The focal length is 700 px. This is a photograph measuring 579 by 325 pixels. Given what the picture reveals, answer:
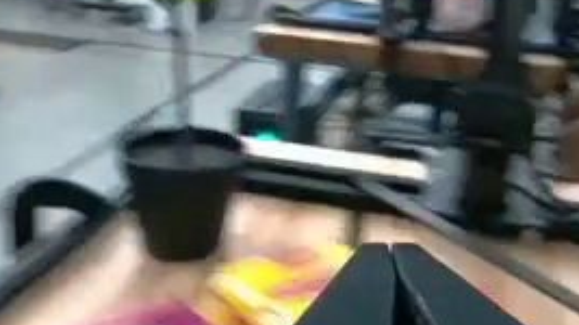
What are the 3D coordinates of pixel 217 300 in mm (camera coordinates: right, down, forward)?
(-31, 61, 315)

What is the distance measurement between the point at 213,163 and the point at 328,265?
0.379 metres

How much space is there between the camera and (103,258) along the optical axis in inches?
26.68

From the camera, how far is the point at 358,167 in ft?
2.938

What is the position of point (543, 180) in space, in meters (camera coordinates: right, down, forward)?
(0.292, 0.021, 0.791)

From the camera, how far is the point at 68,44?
5.468 meters

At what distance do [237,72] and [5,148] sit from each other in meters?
1.752

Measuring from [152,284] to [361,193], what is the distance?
0.289 meters

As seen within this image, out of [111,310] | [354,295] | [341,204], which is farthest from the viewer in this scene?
[341,204]

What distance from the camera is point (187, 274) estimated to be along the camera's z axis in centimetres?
65.9

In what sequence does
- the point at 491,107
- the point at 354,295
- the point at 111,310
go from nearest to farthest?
the point at 354,295 → the point at 111,310 → the point at 491,107

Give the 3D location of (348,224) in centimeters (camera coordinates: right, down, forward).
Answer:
(6.6, 6.9, 78.4)

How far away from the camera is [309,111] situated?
2200 mm

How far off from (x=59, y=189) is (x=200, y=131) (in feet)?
0.492

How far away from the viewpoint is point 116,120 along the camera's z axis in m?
3.929

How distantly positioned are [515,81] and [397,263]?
0.643 meters

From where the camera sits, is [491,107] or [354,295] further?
[491,107]

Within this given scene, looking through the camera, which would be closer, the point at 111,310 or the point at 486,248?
the point at 111,310

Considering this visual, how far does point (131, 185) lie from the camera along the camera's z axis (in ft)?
2.136

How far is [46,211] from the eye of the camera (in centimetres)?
72.8

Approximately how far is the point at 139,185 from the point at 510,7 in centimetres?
38.0

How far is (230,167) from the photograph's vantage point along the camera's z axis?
0.645 m

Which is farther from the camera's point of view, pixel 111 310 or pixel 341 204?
pixel 341 204
